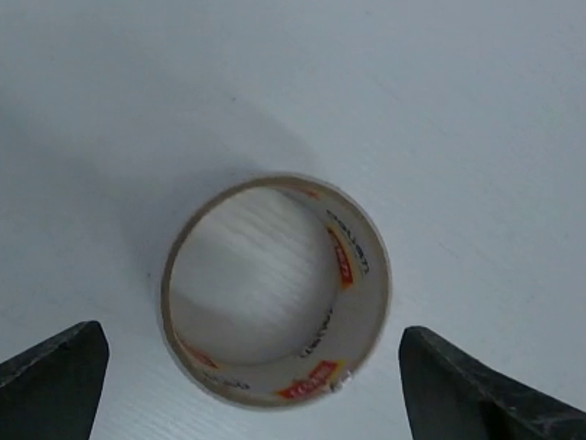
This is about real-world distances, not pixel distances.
From point (x=549, y=61) to point (x=171, y=207) it is 0.187 m.
The picture puts point (x=171, y=207) at a depth of 0.226 m.
Point (x=31, y=390) sits 0.101 m from the camera.
Point (x=549, y=61) lies at roughly 0.274 m from the camera.
Point (x=374, y=58) lies at roughly 0.249 m from the camera.
The straight-line distance between point (x=217, y=2) and point (x=125, y=394) is 0.160 m.
